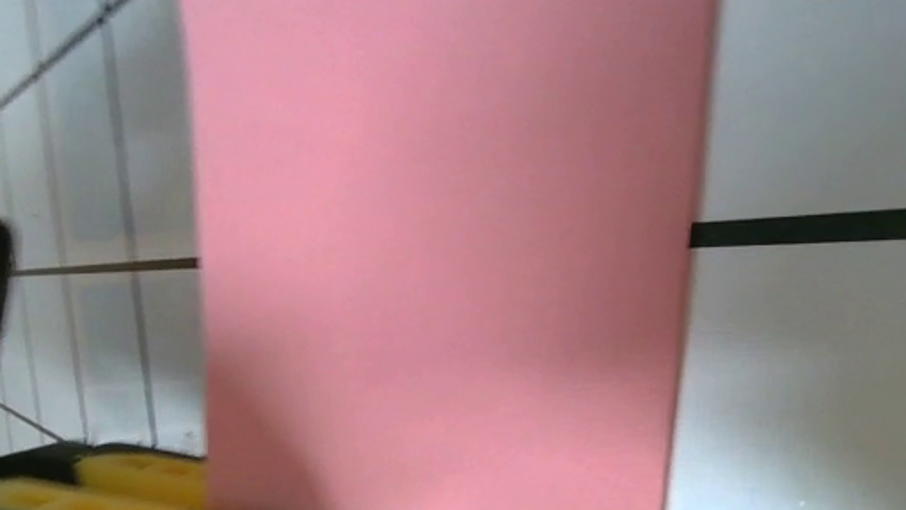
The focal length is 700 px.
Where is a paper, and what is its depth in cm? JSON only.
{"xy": [439, 260], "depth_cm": 12.9}
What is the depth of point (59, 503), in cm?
13.7
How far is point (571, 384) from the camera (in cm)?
12.7
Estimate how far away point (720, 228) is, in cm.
10.7
